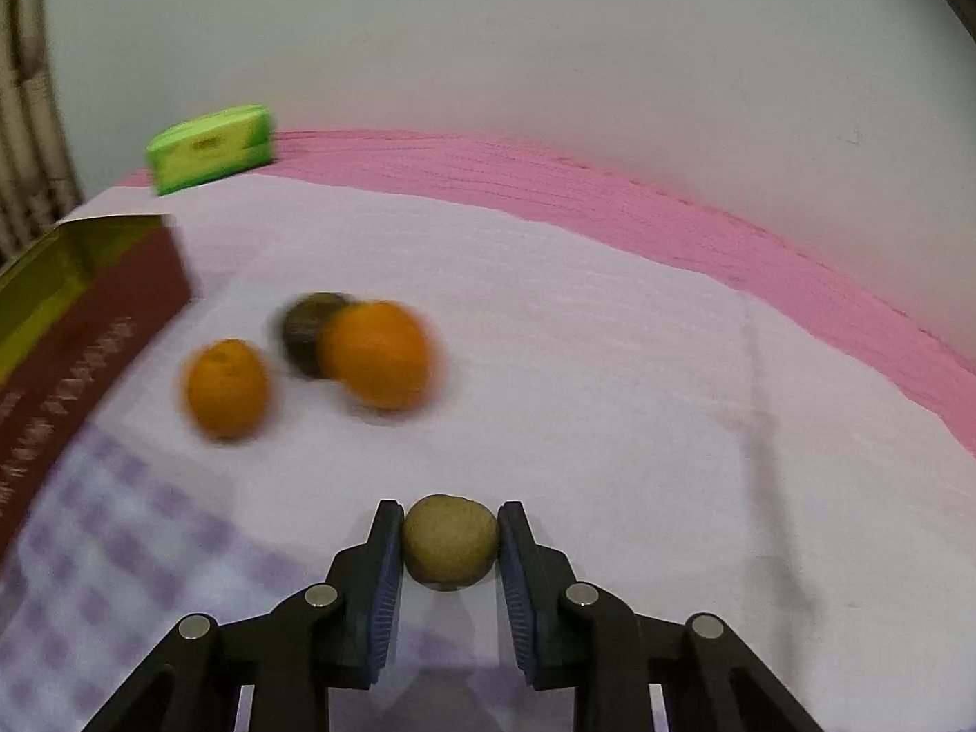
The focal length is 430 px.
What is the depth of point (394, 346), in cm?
13.5
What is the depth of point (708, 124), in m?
0.263
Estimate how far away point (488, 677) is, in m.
0.098
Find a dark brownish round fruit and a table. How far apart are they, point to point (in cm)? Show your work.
Dark brownish round fruit: at (312, 332), depth ≈ 15.2 cm
Table: at (693, 420), depth ≈ 15.5 cm
Gap across the image ≈ 15.5 cm
Depth gap = 15.5 - 15.2 = 0.3 cm
Distance = √(gap across the image² + depth gap²) = √(15.5² + 0.3²) = 15.5 cm
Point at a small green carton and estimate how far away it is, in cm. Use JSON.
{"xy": [210, 145], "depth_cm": 30.5}
